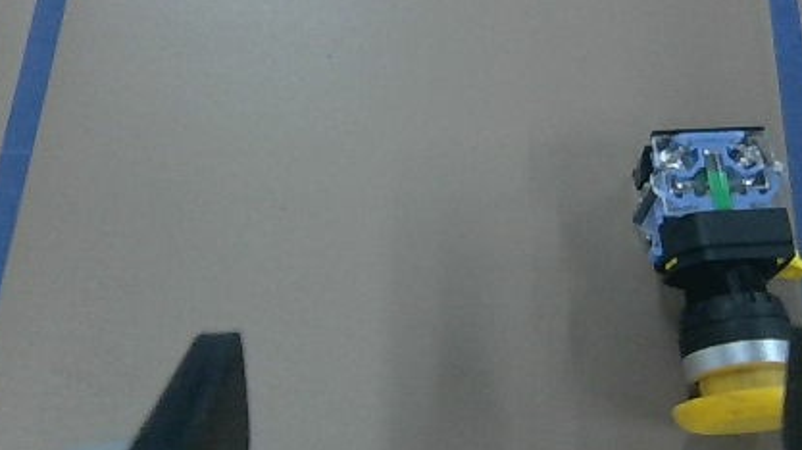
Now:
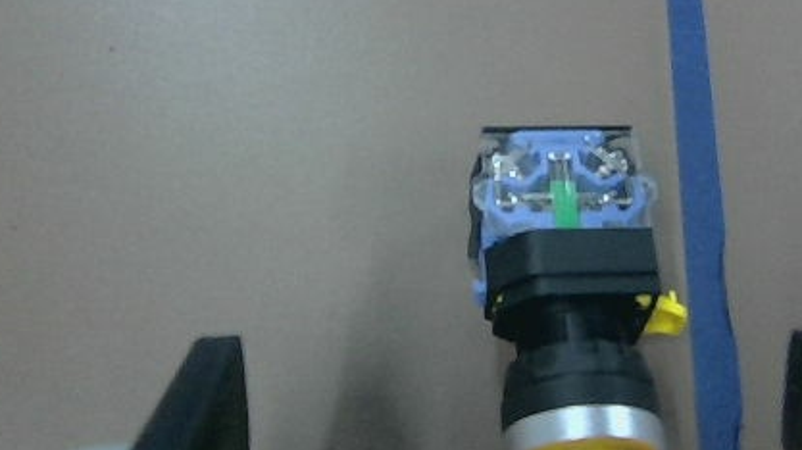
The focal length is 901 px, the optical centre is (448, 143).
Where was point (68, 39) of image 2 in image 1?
[290, 50]
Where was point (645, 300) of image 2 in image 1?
[781, 260]
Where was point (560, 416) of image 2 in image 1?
[731, 347]
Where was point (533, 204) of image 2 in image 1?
[696, 190]
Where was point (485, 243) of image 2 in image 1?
[657, 218]
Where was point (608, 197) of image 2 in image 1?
[750, 182]
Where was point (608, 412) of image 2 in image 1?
[766, 344]
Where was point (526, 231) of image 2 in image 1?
[693, 213]
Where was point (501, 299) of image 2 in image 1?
[675, 261]
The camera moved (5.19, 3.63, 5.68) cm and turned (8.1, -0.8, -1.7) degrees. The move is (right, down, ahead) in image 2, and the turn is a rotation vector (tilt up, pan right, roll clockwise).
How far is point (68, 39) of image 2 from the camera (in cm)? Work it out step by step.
In image 1: (290, 50)
Lens distortion: small
Corrected for the turn = (290, 50) rotated by (-8.1, 0.8, 1.7) degrees = (305, 173)
Disparity in x = 305 - 68 = 237 px
Pixels from centre = 305 - 448 = -143 px
Depth = (focal length * move right - pixels from centre * move ahead) / disparity = (901 * 5.19 - (-143) * 5.68) / 237 = (4676.19 - (-812.24)) / 237 = 5488.43 / 237 = 23.2 cm
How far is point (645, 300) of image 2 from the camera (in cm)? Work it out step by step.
In image 1: (781, 260)
Lens distortion: small
Corrected for the turn = (781, 260) rotated by (-8.1, 0.8, 1.7) degrees = (800, 404)
Disparity in x = 800 - 645 = 155 px
Pixels from centre = 800 - 448 = 352 px
Depth = (focal length * move right - pixels from centre * move ahead) / disparity = (901 * 5.19 - 352 * 5.68) / 155 = (4676.19 - 1999.36) / 155 = 2676.83 / 155 = 17.3 cm
